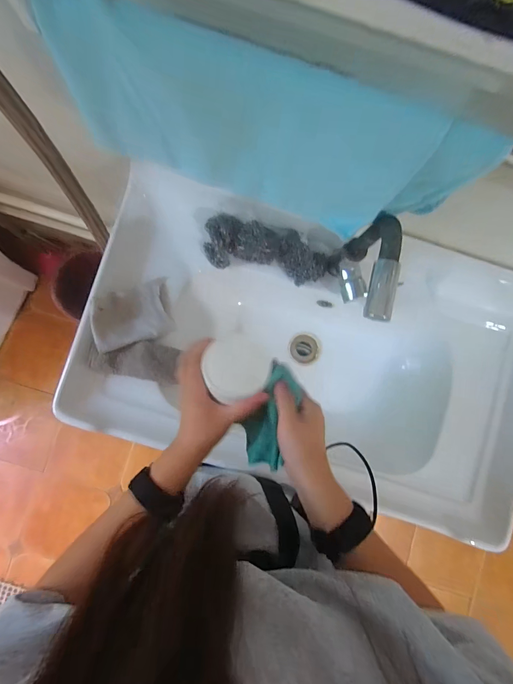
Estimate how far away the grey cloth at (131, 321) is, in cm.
57.5
